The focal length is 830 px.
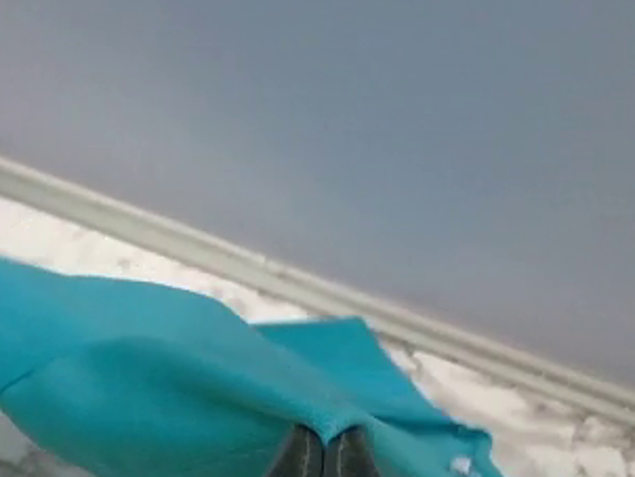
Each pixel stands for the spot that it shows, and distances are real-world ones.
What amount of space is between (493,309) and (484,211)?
114mm

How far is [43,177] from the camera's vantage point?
2.707 ft

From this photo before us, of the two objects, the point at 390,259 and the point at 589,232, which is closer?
the point at 589,232

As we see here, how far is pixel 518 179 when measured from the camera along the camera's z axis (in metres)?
0.596

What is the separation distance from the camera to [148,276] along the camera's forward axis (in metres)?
0.752

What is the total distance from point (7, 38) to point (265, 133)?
0.764 ft

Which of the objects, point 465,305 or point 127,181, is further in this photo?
point 127,181

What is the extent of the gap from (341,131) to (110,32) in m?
0.193

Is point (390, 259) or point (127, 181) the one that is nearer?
point (390, 259)

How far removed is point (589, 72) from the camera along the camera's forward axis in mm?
513

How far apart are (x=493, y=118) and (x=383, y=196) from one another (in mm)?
125

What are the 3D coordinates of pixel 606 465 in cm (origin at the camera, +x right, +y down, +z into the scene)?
(23.8, 18.6, 65.0)

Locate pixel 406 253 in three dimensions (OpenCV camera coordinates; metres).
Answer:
(0.076, 0.013, 0.699)

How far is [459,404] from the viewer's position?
682 mm

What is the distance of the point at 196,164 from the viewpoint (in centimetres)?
73.0

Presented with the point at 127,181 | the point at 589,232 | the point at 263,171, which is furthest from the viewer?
the point at 127,181

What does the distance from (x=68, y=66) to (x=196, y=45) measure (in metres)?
0.138

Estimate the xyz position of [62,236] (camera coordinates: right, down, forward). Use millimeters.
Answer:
(-234, 0, 777)

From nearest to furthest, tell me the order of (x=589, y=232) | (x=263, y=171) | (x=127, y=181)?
(x=589, y=232), (x=263, y=171), (x=127, y=181)

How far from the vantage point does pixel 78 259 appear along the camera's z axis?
2.497ft

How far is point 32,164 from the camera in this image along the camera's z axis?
0.829 m

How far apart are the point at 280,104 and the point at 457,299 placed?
0.227m

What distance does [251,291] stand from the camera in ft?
2.457
